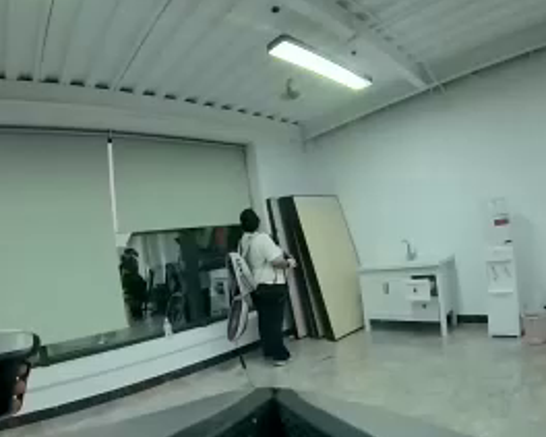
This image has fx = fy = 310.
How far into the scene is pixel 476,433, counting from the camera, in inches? 52.4 in
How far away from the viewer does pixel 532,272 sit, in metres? 2.689 m
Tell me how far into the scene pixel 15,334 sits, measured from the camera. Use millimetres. 293 mm
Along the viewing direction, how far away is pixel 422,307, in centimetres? 318.0 cm
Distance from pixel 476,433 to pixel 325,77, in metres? 3.567 m
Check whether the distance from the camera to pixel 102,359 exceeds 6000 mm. no
